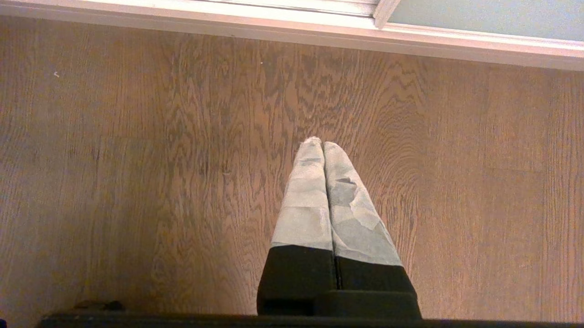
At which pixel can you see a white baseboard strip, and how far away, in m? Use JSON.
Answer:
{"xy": [273, 23], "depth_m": 0.556}

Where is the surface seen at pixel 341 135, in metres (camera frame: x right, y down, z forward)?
(0.099, -0.061, 0.613)

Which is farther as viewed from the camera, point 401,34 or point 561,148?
point 561,148

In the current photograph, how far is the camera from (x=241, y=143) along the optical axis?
607mm

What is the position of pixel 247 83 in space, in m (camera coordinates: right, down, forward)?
(-0.095, -0.170, 0.610)

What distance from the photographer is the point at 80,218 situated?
59.2 cm

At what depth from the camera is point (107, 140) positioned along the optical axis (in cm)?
59.7

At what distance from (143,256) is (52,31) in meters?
0.503

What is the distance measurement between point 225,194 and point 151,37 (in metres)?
0.363

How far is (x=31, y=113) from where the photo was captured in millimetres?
592

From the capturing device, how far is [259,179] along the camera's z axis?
0.606 m

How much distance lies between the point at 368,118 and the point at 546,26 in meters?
0.335

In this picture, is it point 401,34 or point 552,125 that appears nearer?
point 401,34

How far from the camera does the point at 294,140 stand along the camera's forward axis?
60.9 cm

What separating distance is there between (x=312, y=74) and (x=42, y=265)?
68.0 cm

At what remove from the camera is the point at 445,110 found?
24.66 inches

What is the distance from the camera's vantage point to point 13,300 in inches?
23.02
